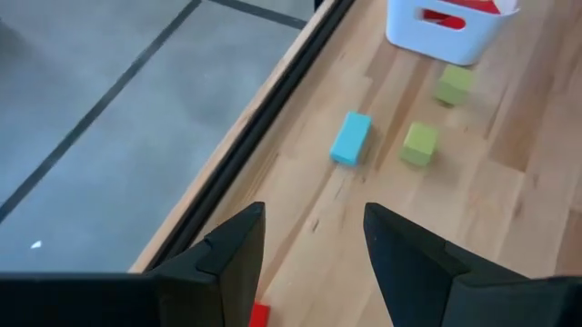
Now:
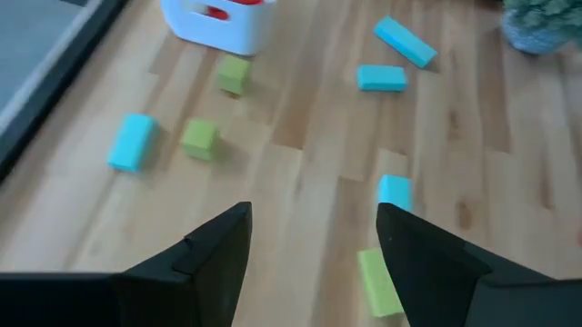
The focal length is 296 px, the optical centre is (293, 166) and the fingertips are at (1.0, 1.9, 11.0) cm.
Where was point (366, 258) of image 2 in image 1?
out of view
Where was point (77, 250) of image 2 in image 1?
[301, 225]
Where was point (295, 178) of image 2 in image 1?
[514, 200]
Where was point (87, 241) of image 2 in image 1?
[308, 219]
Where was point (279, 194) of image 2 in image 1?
[496, 215]
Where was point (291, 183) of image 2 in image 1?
[510, 204]
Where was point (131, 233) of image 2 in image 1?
[344, 221]
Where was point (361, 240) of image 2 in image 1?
out of view
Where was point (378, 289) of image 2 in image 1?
out of view
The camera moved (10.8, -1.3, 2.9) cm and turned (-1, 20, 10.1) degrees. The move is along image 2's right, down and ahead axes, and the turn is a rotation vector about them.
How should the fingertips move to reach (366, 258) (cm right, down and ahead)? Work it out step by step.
Same point in image 1: out of view, so can't triangulate
Estimated depth ~ 28.3 cm
Right of the camera = (x - centre x) * depth / focal length = (366 - 293) * 28.3 / 296 = 7.0 cm
Down from the camera = (y - centre y) * depth / focal length = (258 - 166) * 28.3 / 296 = 8.8 cm
Offset = (right, down, depth) - fingertips = (7.0, 8.8, 28.3) - (1.0, 1.9, 11.0) = (6.0, 6.9, 17.3) cm
Is that point where the fingertips would close? no
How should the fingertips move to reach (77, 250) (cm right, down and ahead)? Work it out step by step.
Same point in image 1: (301, 225)
Lens distortion: small
Corrected for the turn = (301, 225) rotated by (1, -20, -10.1) degrees = (206, 229)
Shift in x = 206 - 77 = 129 px
Pixels from centre = 206 - 293 = -87 px
Depth = (focal length * move right - pixels from centre * move ahead) / shift = (296 * 10.8 - (-87) * 2.9) / 129 = (3196.8 - (-252.3)) / 129 = 3449.1 / 129 = 26.7 cm
Right of the camera ~ -19.7 cm
Down from the camera ~ 7.7 cm
Offset = (right, down, depth) - fingertips = (-19.7, 7.7, 26.7) - (1.0, 1.9, 11.0) = (-20.7, 5.8, 15.7) cm
Is that point where the fingertips would close? no
